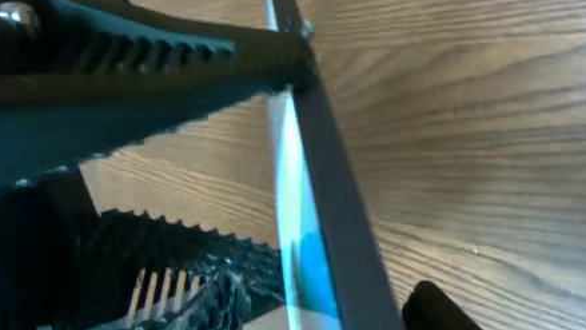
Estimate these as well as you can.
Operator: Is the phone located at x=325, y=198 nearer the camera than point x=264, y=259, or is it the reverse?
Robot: The phone located at x=325, y=198
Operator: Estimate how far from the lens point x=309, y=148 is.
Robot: 84 mm
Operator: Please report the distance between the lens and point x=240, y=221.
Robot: 441 mm
